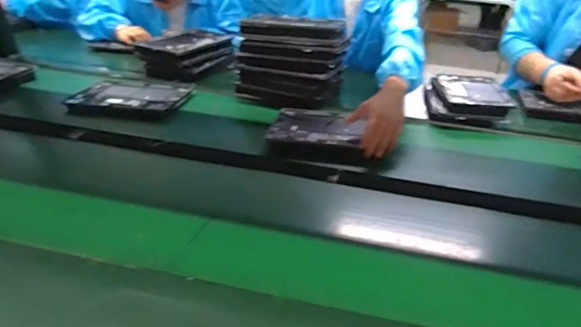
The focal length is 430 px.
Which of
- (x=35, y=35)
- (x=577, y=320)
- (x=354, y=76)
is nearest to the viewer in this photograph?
(x=577, y=320)

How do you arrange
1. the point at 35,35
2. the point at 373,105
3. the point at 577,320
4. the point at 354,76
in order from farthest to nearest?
the point at 35,35 > the point at 354,76 > the point at 373,105 > the point at 577,320

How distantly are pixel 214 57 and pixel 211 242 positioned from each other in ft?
2.600

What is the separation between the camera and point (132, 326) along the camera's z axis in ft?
1.866

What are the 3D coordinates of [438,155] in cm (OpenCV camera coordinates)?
(34.2, -1.8, 94.8)

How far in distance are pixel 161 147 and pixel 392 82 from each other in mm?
510

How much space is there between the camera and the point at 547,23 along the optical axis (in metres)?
1.191

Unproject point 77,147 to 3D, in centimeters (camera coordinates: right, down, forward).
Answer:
(-42.2, -3.0, 99.5)

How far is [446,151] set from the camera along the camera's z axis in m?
0.972

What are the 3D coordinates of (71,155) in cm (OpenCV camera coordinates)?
(-42.8, -1.5, 98.2)

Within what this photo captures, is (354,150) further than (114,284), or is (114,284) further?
(354,150)

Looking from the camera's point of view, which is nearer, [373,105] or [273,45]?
[373,105]

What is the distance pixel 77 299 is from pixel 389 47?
85.9cm

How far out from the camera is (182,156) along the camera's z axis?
943mm

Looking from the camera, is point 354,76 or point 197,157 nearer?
point 197,157

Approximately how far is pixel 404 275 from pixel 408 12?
829 mm

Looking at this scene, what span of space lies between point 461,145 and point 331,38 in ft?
1.370

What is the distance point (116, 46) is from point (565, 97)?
4.579 feet

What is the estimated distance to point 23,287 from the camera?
0.647m

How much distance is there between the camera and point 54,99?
1.190 meters

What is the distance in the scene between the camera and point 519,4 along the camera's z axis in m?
1.251

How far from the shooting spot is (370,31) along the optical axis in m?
1.316

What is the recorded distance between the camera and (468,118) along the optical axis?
3.284 feet
